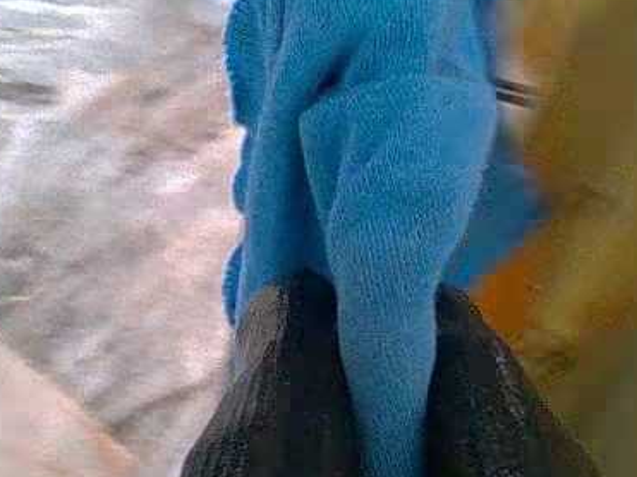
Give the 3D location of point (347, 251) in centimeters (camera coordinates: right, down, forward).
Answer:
(0.3, 0.1, 6.8)

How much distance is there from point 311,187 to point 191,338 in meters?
0.889

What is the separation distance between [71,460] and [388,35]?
33.39 inches

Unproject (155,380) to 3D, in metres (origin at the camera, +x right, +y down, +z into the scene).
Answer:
(-0.214, 0.187, 0.895)

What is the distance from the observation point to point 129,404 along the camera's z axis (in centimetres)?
86.8

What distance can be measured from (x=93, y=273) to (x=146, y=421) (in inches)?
10.28

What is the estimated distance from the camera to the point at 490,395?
0.062 m

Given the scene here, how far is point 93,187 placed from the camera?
3.711 ft

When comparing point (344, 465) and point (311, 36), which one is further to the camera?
point (311, 36)

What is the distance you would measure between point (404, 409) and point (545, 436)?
0.013 m

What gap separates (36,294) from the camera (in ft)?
3.193

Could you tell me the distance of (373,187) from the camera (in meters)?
0.070

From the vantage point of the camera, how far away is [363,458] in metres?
0.063

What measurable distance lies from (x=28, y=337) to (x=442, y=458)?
0.961 meters

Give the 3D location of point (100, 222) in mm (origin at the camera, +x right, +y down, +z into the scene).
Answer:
(-340, -24, 1078)

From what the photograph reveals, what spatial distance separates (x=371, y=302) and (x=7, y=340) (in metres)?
0.963

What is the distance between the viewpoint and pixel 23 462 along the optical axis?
808 millimetres

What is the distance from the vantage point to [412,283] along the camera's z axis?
66 mm

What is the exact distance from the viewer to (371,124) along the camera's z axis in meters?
0.074
